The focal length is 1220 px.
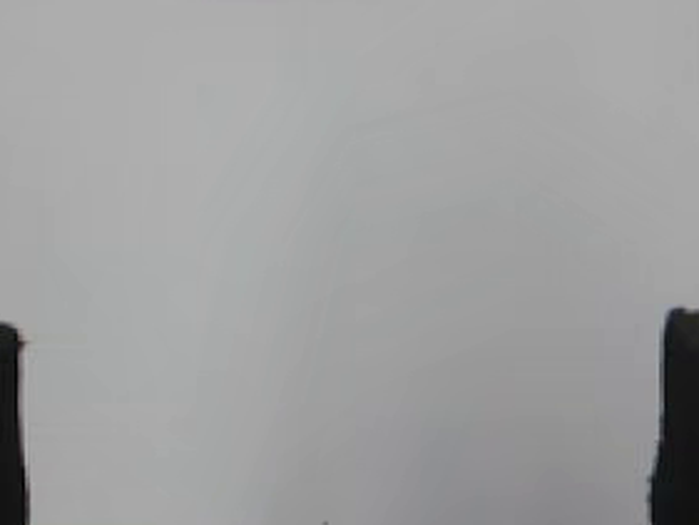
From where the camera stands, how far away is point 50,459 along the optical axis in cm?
35.3

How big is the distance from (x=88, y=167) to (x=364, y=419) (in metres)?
0.126

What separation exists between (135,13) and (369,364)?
163 millimetres

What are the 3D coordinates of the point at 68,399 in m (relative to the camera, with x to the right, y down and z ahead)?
(-0.082, 0.040, 0.362)

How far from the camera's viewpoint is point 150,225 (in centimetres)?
39.3

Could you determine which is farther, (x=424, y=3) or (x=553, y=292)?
(x=424, y=3)

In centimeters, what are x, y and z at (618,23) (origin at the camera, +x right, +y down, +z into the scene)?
(9.9, -8.8, 44.2)

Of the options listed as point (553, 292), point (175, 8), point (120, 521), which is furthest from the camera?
point (175, 8)

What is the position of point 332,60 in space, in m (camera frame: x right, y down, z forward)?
(-0.006, -0.072, 0.430)

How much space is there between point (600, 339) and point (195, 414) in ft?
0.408

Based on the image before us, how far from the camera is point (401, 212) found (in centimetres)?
39.8

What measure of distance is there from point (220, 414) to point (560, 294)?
0.366 feet

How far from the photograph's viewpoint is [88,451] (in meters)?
0.355

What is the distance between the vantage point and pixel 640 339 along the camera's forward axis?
376 mm

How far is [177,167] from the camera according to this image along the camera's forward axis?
0.405 m

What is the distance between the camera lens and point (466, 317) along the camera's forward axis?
1.244 feet

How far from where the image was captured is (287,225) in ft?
1.294

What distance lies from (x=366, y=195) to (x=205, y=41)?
87 millimetres

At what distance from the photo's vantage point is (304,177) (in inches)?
15.91

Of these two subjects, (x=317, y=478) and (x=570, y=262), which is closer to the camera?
(x=317, y=478)

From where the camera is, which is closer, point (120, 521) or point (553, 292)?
point (120, 521)

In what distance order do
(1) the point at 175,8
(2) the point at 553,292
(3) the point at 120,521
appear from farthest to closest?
(1) the point at 175,8, (2) the point at 553,292, (3) the point at 120,521
